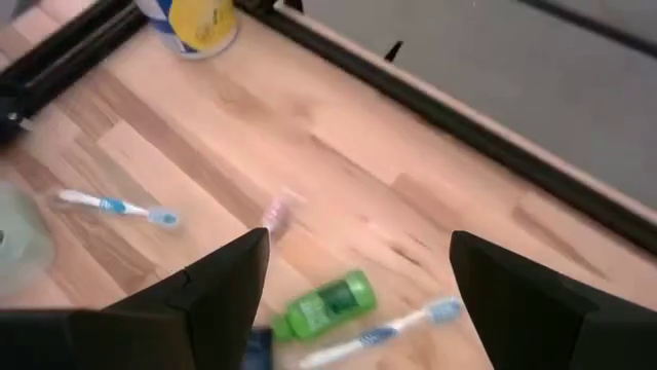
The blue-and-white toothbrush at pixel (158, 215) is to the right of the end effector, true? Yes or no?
No.
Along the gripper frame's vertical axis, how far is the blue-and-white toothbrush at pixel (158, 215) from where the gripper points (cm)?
down 10.1
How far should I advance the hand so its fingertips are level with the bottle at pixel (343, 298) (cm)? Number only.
14.9
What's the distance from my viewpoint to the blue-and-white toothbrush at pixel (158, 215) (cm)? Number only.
36.2
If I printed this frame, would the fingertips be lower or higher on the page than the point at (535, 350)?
Higher.
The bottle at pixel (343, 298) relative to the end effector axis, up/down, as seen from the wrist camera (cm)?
down 14.4
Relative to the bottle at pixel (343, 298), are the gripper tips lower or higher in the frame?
Higher.
